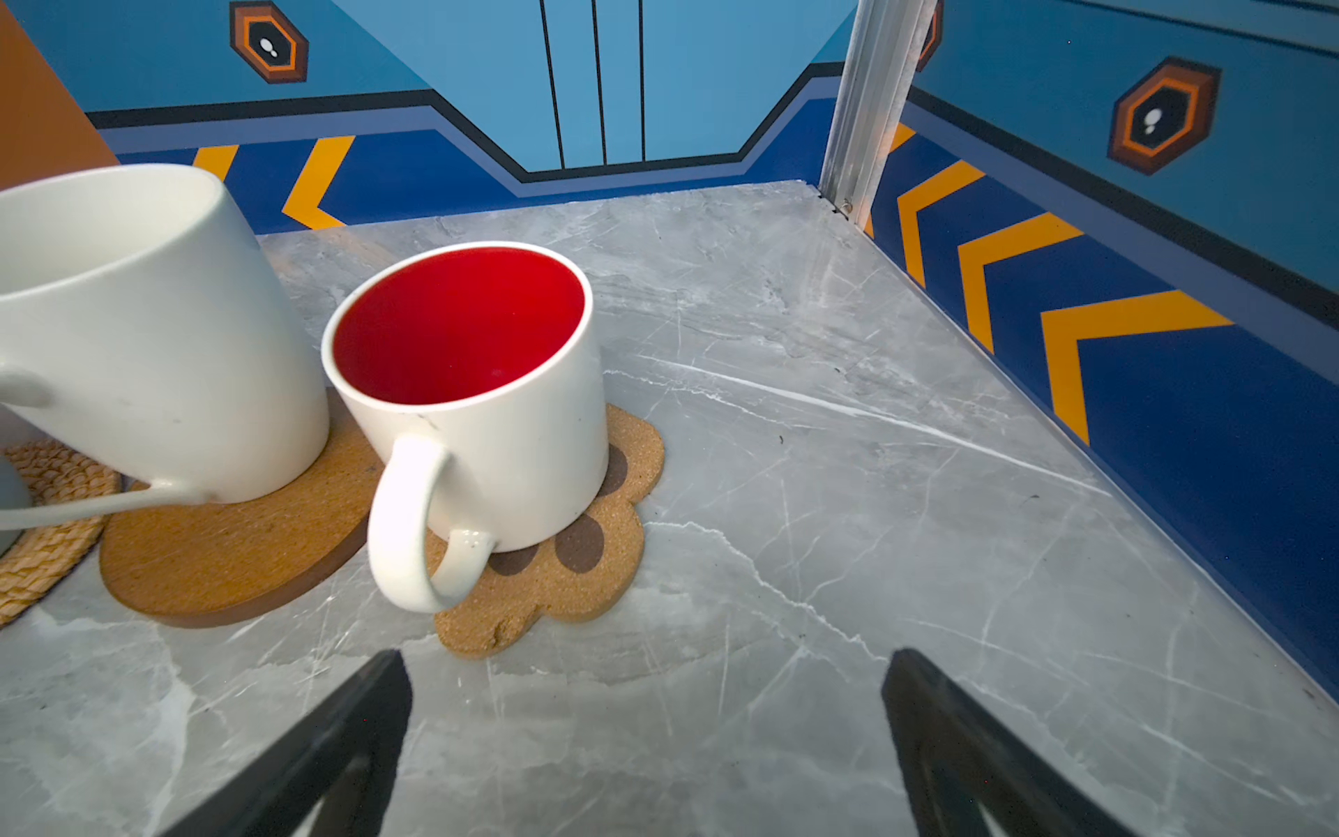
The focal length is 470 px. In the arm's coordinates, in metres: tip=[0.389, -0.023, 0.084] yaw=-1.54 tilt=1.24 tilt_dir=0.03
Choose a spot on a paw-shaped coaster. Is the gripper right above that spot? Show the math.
Paw-shaped coaster: at (579, 587)
Going straight down, the gripper lands at: (651, 755)
Offset right in the image ≈ -0.028 m
Offset up in the image ≈ 0.048 m
Image right, in the arm's axes = (cos(yaw), sin(yaw)) = (cos(-1.54), sin(-1.54)) = (0.031, -1.000)
Image up, in the arm's axes = (-sin(yaw), cos(yaw)) = (1.000, 0.031)
Move = offset right · image right + offset up · image up = -0.028 · (0.031, -1.000) + 0.048 · (1.000, 0.031) = (0.047, 0.029) m
New position = tip + move = (0.389, -0.023) + (0.047, 0.029) = (0.436, 0.006) m
Length of the move = √(0.047² + 0.029²) = 0.055 m
Lined up (within 0.02 m)? 0.055 ≥ 0.02, so no
